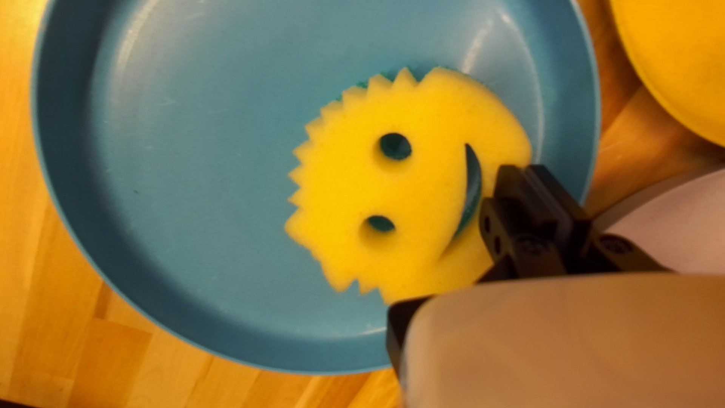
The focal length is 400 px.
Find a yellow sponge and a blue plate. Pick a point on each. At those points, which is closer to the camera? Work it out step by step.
Yellow sponge: pixel (385, 187), depth ~ 16.3 cm
Blue plate: pixel (170, 141), depth ~ 19.4 cm
Depths: 16.3 < 19.4
Closer to the camera: yellow sponge
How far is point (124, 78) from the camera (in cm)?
17.9
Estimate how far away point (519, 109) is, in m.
0.199
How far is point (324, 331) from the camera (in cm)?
24.9
